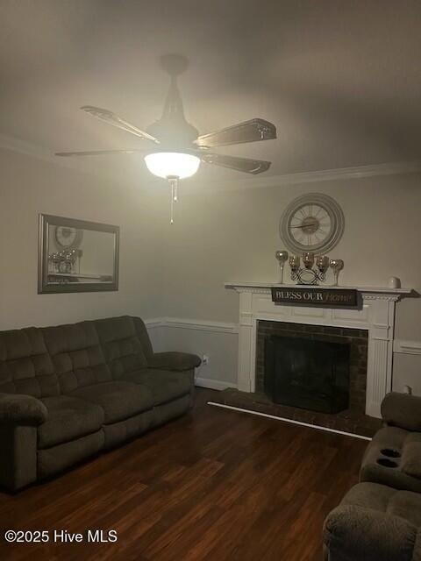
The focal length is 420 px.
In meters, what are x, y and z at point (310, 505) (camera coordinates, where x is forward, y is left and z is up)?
(2.68, -0.64, -1.44)

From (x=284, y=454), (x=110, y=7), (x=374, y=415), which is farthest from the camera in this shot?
(x=374, y=415)

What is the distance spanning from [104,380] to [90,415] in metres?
0.89

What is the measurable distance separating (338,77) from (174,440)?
10.0ft

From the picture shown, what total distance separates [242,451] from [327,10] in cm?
310

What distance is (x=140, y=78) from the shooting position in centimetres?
239

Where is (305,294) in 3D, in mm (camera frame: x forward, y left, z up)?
(4418, -1007, -153)

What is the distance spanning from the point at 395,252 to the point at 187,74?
9.19 feet

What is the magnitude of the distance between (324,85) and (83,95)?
1491 mm

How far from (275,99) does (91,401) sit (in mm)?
2579

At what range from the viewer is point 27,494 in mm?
2701

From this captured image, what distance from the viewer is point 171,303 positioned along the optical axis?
559 centimetres

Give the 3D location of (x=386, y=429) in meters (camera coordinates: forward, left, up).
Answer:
(2.84, -1.19, -1.02)

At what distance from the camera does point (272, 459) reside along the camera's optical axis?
3.35 m

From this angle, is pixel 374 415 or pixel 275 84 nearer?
pixel 275 84

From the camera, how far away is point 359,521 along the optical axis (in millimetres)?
1583

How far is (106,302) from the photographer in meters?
4.73

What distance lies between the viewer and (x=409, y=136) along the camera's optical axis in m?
3.28

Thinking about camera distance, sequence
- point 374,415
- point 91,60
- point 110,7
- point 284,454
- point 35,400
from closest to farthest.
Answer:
1. point 110,7
2. point 91,60
3. point 35,400
4. point 284,454
5. point 374,415

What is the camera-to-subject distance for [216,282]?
5227mm

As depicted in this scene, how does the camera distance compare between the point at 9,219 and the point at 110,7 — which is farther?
the point at 9,219

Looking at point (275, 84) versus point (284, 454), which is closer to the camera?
point (275, 84)

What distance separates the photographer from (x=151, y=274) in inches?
214
